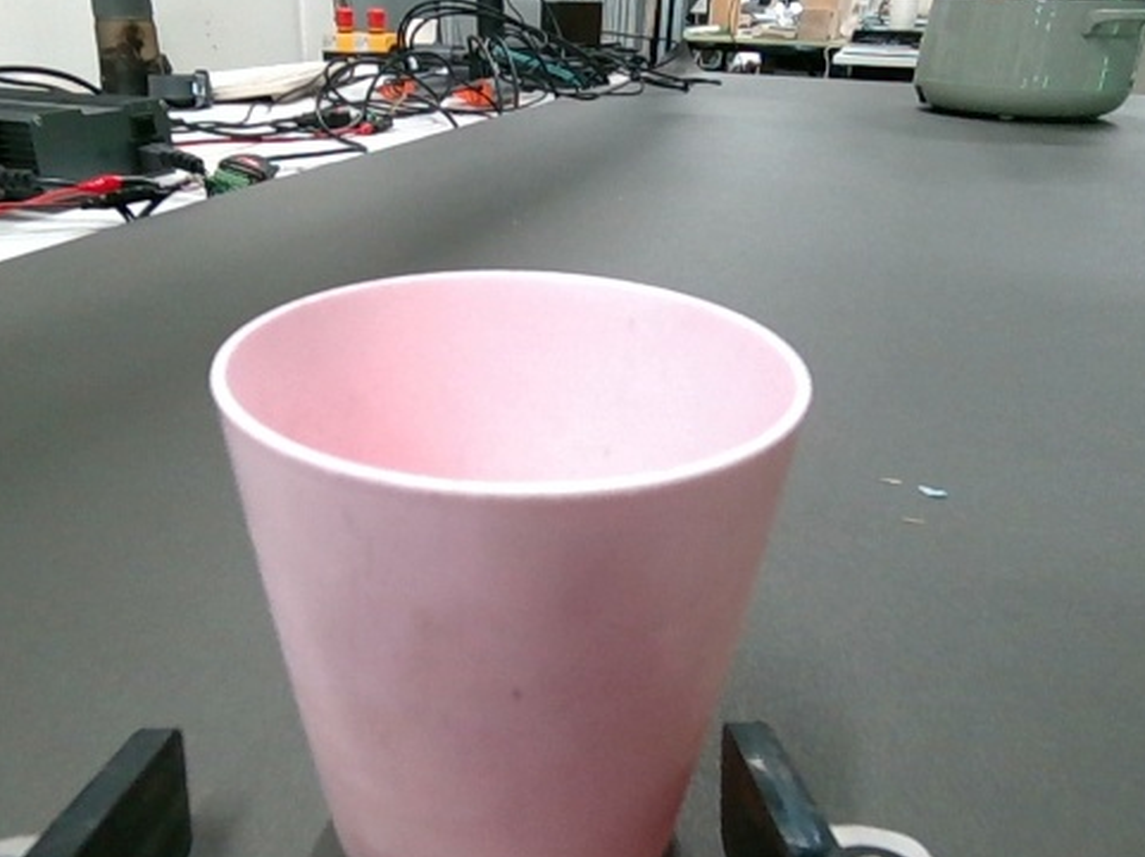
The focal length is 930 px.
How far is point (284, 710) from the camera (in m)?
0.17
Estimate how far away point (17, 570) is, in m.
0.22
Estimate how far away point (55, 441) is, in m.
0.28
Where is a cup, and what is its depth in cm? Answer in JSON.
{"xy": [510, 584], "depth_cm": 9.4}
